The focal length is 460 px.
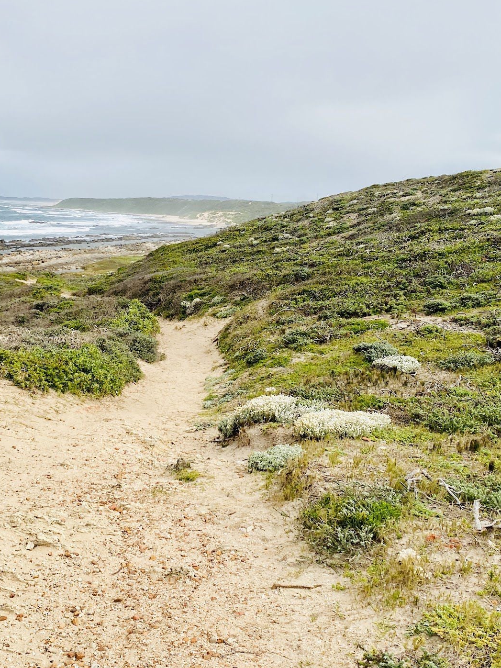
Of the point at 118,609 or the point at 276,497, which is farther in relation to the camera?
the point at 276,497

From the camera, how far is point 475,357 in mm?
12615

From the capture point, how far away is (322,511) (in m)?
7.00

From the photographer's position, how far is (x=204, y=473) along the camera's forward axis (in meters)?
9.20

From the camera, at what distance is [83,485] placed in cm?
840

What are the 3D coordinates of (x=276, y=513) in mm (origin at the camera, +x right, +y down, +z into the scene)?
(395, 2874, 7521)

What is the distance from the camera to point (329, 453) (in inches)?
341

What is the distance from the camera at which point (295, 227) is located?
43081mm

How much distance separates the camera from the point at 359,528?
6541mm

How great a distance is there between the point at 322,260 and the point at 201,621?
24840 millimetres

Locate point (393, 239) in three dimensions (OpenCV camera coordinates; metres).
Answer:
(8.84, -5.95, 29.24)

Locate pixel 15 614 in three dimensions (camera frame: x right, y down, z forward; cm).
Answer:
(-269, 319, 514)

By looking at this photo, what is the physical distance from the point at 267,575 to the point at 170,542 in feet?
5.25

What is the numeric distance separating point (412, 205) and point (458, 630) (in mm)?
36662

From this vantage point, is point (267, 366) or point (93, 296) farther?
point (93, 296)

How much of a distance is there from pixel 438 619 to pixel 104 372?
11.3 metres

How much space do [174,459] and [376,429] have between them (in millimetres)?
4315

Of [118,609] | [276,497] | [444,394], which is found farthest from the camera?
[444,394]

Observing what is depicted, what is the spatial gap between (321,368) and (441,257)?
12.8m

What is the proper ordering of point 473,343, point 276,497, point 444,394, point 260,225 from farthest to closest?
point 260,225, point 473,343, point 444,394, point 276,497

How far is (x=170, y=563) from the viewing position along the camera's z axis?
643 centimetres

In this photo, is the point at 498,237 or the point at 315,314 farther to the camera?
the point at 498,237

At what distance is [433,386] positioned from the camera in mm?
11565
